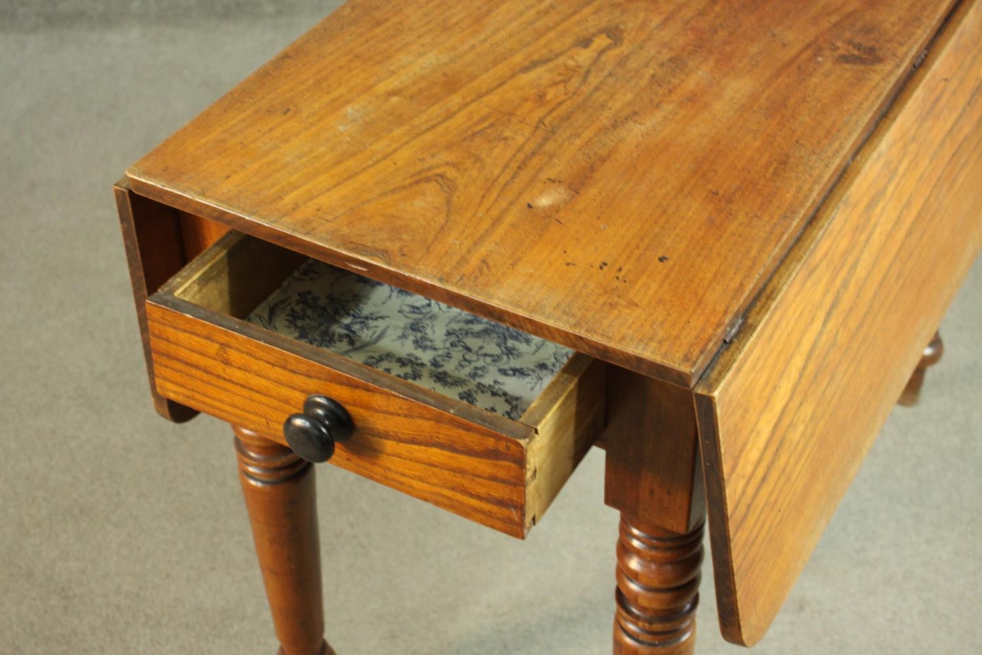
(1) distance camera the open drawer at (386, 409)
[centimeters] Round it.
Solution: 187 cm
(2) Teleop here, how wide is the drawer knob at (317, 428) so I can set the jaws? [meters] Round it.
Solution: 0.05 m
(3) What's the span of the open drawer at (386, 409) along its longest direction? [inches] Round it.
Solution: 16 in
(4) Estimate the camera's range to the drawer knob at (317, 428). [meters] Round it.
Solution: 1.88 m
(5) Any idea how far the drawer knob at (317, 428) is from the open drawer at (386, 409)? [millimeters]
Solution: 65 mm
